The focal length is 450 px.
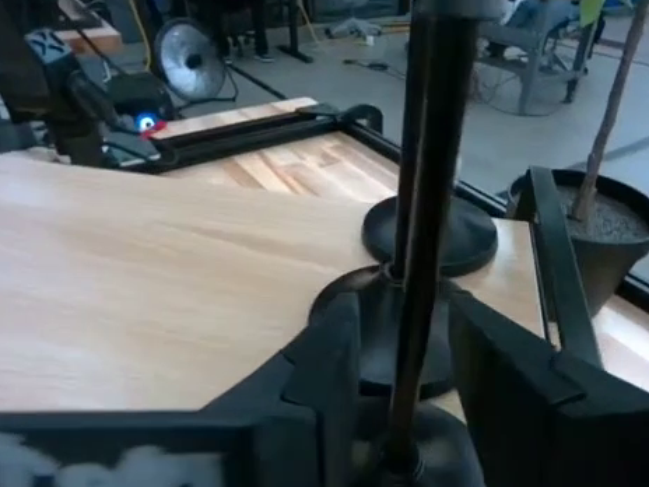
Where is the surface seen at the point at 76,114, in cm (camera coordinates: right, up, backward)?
(-28.0, 14.7, -54.5)

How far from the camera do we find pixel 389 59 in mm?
3915

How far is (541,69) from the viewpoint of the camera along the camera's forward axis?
325.7cm

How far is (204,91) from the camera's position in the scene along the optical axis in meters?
3.078

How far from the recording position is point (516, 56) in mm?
3225

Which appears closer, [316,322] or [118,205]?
[316,322]

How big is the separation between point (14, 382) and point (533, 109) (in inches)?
137.65

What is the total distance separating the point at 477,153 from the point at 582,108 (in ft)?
4.059

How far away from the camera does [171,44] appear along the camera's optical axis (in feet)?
9.429

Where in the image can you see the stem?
(416, 293)

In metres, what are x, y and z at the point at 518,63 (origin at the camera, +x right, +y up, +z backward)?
(1.380, 1.281, -3.105)

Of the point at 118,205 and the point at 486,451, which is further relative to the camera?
the point at 118,205

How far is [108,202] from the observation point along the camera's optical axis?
10.81 inches

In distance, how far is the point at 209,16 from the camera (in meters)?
3.441

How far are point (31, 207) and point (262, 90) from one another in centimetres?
320.8

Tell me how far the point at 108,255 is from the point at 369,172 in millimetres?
433

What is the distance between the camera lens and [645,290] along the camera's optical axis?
15.00 inches

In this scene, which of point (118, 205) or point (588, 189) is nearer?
point (118, 205)
